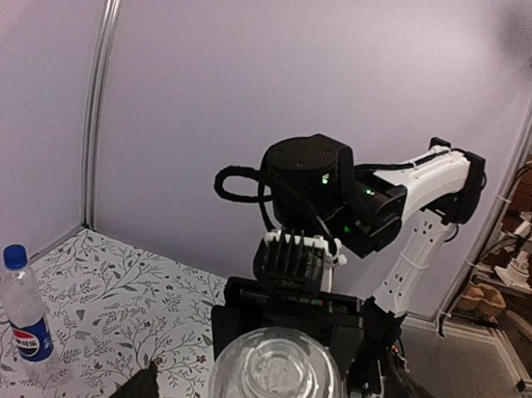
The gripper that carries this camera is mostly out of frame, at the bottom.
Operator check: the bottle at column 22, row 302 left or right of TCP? Left
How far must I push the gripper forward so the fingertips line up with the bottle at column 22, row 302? 17.9 cm
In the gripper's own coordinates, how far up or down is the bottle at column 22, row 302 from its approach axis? 13.7 cm down
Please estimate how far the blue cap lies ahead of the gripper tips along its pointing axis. 19.0 cm
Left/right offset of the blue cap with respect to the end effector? 29.3 cm left
